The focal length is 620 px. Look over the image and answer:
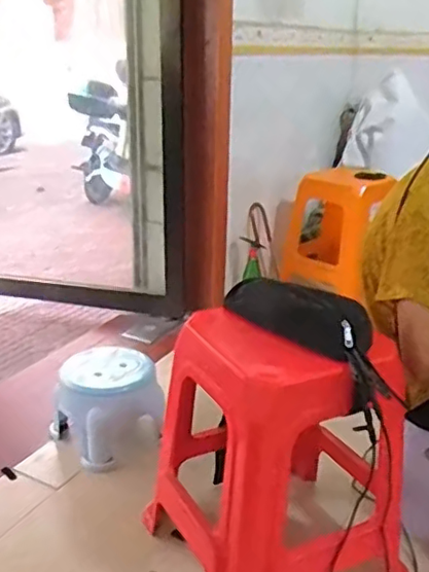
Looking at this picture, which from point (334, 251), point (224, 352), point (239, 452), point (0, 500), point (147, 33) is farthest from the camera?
point (334, 251)

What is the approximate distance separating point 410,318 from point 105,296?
4.523ft

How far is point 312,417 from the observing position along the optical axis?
91.3 cm

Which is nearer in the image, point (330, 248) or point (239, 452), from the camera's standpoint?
point (239, 452)

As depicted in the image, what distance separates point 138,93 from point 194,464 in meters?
1.375

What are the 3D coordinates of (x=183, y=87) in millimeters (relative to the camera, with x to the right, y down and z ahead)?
(-101, -635, 2033)

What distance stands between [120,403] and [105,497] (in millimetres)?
216

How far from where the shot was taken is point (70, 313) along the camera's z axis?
86.01 inches

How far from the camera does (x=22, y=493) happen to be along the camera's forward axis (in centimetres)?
128.3

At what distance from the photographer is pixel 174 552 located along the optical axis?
115.7 cm

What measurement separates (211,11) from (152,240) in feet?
2.407

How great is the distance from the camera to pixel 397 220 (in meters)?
1.105

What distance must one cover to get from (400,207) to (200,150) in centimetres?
111.1

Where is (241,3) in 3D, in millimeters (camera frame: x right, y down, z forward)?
(84, -904, 2051)

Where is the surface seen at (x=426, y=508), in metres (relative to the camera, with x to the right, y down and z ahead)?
(0.415, 0.436, 1.196)

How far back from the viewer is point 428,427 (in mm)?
1161

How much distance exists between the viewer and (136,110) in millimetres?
2156

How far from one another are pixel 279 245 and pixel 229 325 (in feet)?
4.983

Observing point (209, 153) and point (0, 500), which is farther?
point (209, 153)

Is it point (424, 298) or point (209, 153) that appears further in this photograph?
point (209, 153)

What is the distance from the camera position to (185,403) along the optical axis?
3.908 ft

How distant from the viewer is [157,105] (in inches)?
81.58

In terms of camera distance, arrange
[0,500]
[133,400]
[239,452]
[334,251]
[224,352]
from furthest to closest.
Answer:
1. [334,251]
2. [133,400]
3. [0,500]
4. [224,352]
5. [239,452]
